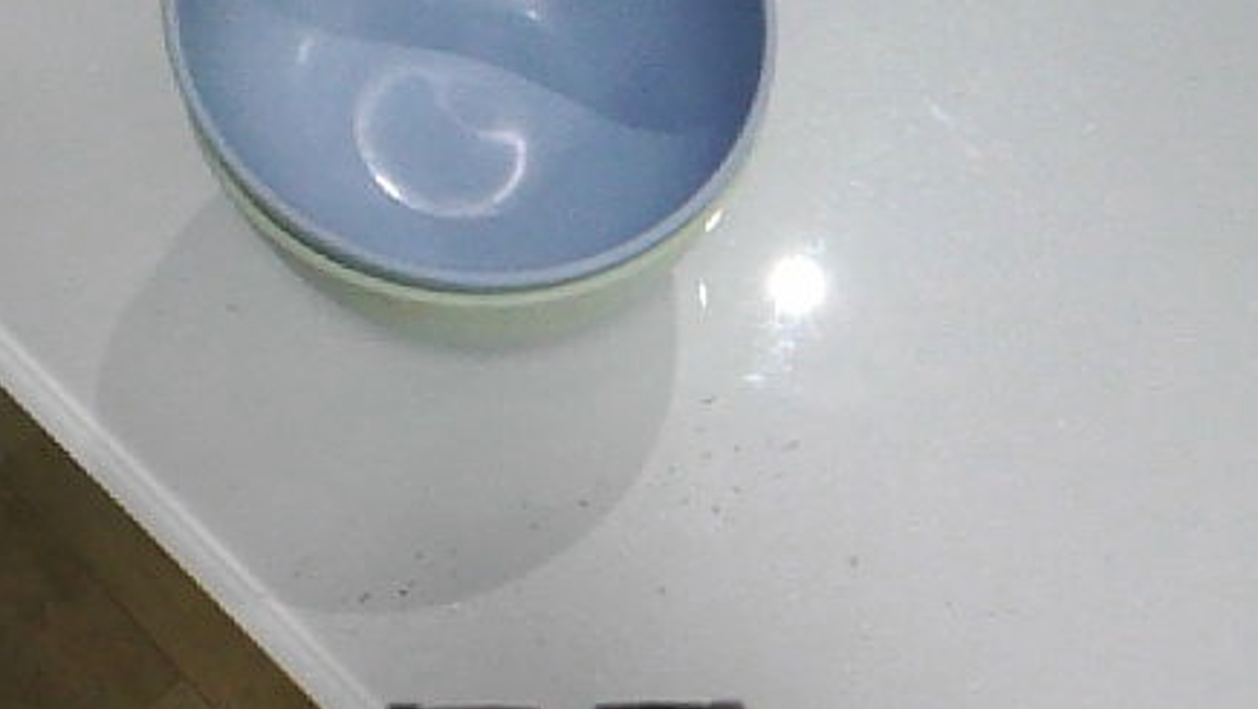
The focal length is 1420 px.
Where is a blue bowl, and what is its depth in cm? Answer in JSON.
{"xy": [469, 27], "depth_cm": 37.9}
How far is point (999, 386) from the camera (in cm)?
37.0
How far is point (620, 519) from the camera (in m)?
0.349
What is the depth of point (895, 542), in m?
0.350
